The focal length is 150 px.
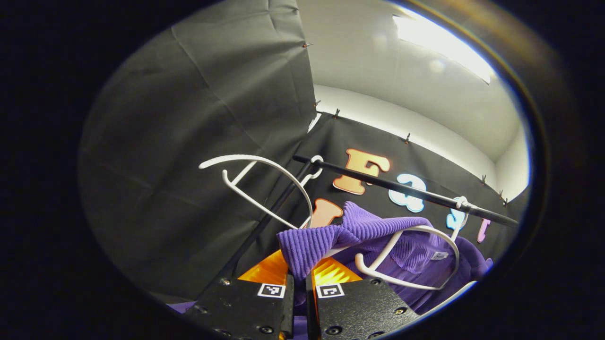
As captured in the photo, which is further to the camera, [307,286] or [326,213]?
[326,213]

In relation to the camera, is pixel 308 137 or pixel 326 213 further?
pixel 308 137

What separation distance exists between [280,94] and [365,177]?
0.59m

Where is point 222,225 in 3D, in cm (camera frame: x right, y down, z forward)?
(-39.4, 30.5, 63.5)

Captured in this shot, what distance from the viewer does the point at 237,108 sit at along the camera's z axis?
465 mm

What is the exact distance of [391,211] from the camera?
0.61 m

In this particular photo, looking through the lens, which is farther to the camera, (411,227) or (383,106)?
(383,106)

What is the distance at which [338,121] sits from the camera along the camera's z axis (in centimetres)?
105.6

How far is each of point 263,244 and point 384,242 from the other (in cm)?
84.1

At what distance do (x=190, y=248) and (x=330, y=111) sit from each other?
4.654ft

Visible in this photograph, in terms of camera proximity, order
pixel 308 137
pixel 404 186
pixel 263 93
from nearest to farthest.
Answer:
pixel 404 186
pixel 263 93
pixel 308 137

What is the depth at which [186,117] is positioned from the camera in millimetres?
317

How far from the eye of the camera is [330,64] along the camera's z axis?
1358mm

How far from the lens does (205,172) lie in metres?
0.47

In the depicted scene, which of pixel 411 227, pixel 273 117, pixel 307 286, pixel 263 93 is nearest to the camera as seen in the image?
pixel 307 286

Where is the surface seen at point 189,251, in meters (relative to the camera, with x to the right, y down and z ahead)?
(-0.524, 0.422, 0.457)

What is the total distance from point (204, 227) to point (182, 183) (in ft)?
0.90

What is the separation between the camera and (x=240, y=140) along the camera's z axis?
0.56m

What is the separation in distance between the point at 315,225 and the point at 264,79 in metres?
0.76

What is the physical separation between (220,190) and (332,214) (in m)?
0.52

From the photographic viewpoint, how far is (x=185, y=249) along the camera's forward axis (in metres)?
0.44

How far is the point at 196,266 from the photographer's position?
1.634ft

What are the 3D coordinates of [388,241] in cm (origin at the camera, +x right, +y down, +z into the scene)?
(8.4, 7.7, 11.6)
